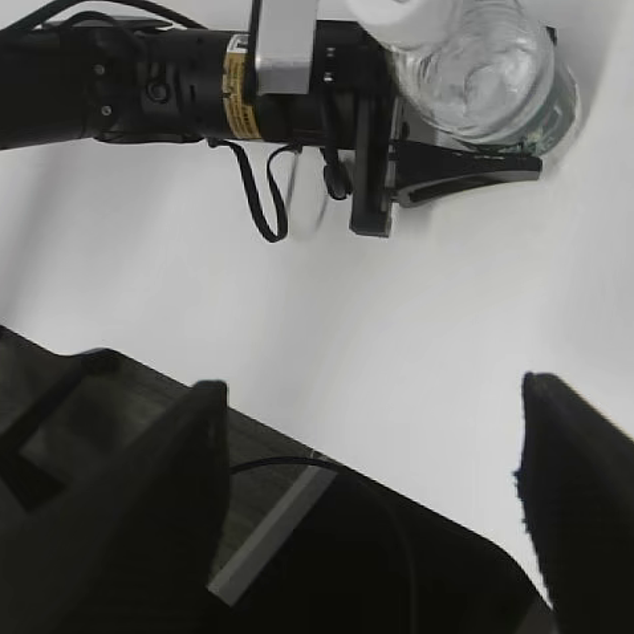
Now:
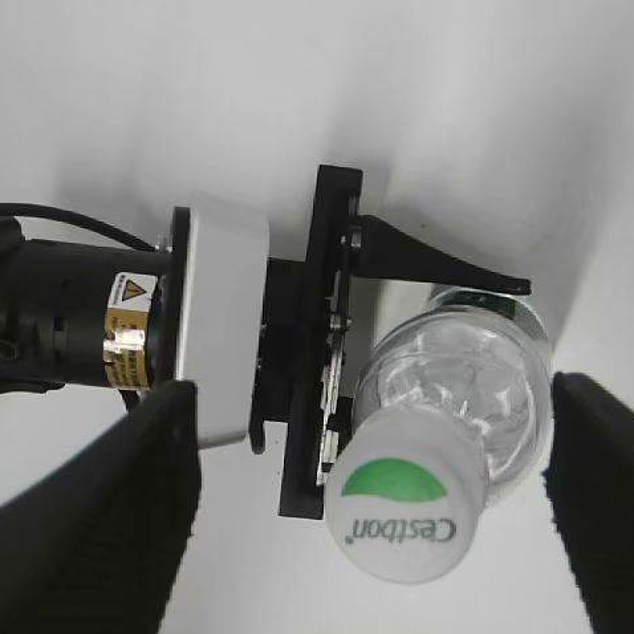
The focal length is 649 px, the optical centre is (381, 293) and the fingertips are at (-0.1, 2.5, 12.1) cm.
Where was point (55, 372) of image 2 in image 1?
[189, 112]
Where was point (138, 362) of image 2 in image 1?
[249, 113]
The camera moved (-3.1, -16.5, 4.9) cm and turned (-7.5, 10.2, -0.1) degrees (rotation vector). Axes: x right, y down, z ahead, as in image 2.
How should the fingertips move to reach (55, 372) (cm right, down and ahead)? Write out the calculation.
Same point in image 1: (189, 112)
Lens distortion: small
Corrected for the turn = (189, 112) rotated by (7.5, -10.2, 0.1) degrees = (42, -2)
Parallax in y = -2 - 372 = -374 px
Pixels from centre = -2 - 293 = -295 px
Depth = (focal length × move down - pixels from centre × move ahead) / parallax = (649 × (-16.5) - (-295) × 4.9) / (-374) = (-10708.5 - (-1445.5)) / (-374) = -9263 / (-374) = 24.8 cm
Right of the camera = (x - centre x) × depth / focal length = (55 - 381) × 24.8 / 649 = -12.5 cm
Down from the camera = (y - centre y) × depth / focal length = (372 - 293) × 24.8 / 649 = 3.0 cm
From the fingertips = (right, down, depth) - fingertips = (-12.5, 3.0, 24.8) - (-0.1, 2.5, 12.1) = (-12.4, 0.5, 12.7) cm
Between the fingers? no
